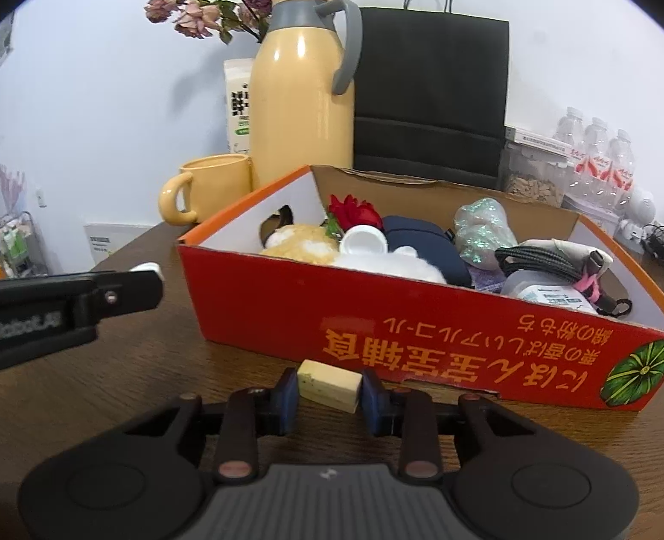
Q1. I'd like to know which is nearer the camera: the yellow block at pixel 330,385 or the spot at pixel 270,344.
A1. yellow block at pixel 330,385

Q2. distance from camera to the red box at pixel 286,300, in inches? Just the number.
A2. 6.1

Q3. Estimate depth: the spot at pixel 547,154. I need it in inches. Just the number.
A3. 14.3

